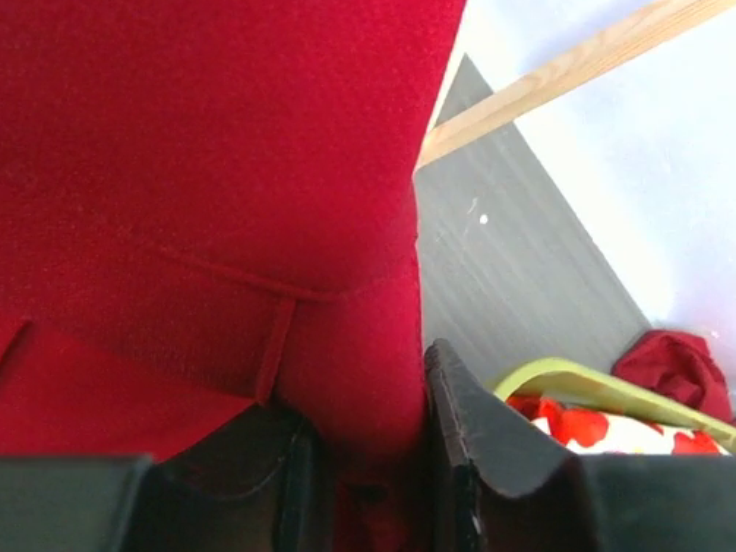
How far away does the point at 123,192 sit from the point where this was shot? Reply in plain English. 11.0 centimeters.
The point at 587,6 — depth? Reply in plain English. Maybe 53.4 centimeters.
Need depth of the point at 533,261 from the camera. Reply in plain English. Maybe 61.0 centimeters.
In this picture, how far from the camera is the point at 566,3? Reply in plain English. Approximately 54.4 centimeters.
